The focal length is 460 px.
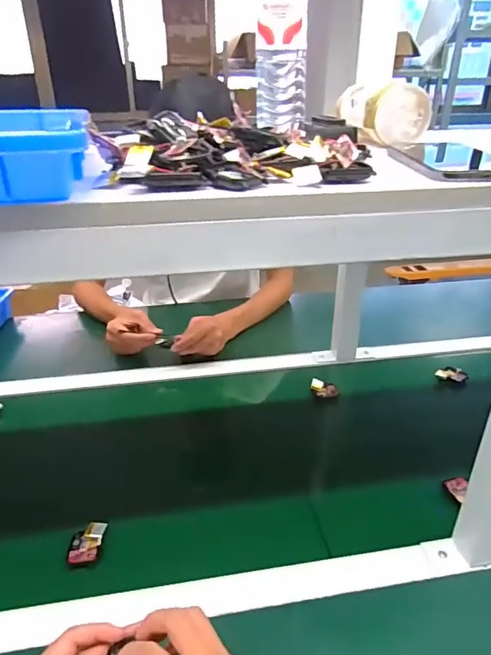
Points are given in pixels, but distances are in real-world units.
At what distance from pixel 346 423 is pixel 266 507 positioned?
385 millimetres

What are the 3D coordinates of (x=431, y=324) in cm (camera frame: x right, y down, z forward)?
(94.1, -1.4, 231.5)

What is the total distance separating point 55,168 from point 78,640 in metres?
0.37

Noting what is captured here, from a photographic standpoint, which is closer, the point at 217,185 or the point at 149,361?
the point at 217,185

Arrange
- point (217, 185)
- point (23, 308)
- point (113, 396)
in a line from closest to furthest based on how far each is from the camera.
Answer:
point (217, 185) < point (113, 396) < point (23, 308)

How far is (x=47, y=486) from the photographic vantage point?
723 mm

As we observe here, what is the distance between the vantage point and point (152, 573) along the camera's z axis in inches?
21.42

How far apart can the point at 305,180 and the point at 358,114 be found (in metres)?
0.28

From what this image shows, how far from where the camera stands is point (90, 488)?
757 millimetres

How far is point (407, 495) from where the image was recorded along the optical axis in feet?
2.40

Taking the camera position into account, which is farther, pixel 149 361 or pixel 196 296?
pixel 196 296

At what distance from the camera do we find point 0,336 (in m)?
0.97

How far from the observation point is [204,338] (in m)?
0.85

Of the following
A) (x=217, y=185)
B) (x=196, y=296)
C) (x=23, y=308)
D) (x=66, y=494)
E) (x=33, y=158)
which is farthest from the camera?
(x=23, y=308)

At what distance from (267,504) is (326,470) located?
0.40 meters

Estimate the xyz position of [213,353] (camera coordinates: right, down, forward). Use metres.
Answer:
(-0.061, 0.050, 0.877)

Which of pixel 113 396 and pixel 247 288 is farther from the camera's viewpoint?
pixel 247 288

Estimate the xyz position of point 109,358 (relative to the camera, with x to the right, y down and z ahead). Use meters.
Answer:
(-0.277, 0.062, 0.927)

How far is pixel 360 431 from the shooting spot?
3.058 ft

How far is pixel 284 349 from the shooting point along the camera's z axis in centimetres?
102.5

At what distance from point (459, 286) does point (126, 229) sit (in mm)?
2192

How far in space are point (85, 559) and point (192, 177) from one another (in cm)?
44.3

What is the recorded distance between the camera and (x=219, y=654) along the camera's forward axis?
34.7 cm
